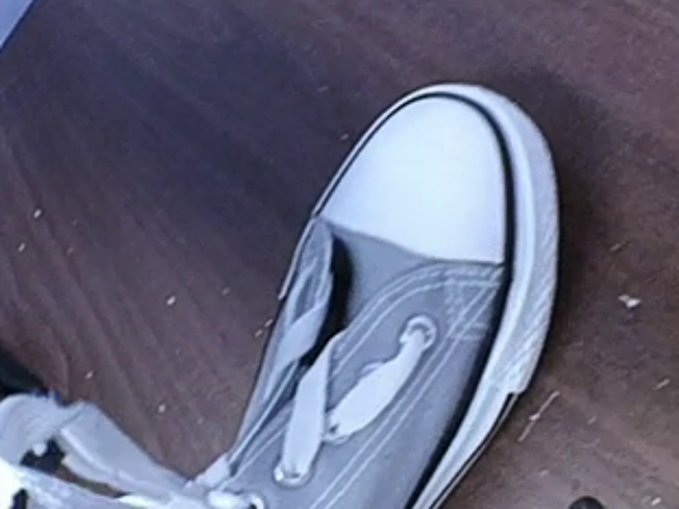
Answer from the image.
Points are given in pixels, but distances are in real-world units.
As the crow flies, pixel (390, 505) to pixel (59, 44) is 39.7 centimeters.
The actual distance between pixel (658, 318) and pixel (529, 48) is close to 11.0 centimeters.
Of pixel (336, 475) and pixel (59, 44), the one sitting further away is pixel (59, 44).
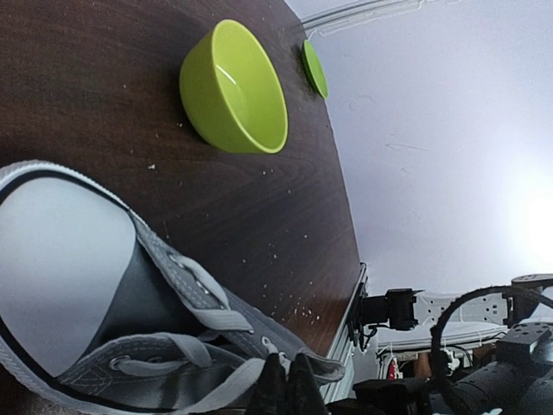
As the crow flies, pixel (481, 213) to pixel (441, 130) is 24.6 centimeters.
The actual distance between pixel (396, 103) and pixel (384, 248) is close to 39.3 centimeters.
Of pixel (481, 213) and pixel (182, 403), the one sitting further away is pixel (481, 213).
